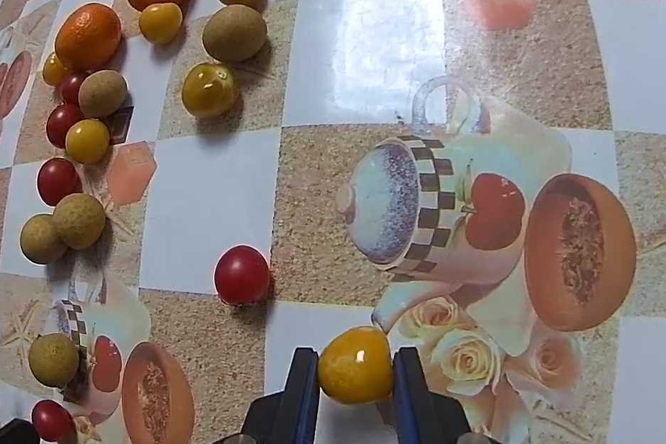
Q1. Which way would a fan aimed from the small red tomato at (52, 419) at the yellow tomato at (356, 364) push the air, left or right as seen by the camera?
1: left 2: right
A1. 2

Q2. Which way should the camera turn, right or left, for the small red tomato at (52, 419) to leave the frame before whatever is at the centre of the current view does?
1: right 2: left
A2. 1

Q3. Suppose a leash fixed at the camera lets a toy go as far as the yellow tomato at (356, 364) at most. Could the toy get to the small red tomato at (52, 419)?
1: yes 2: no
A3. 2

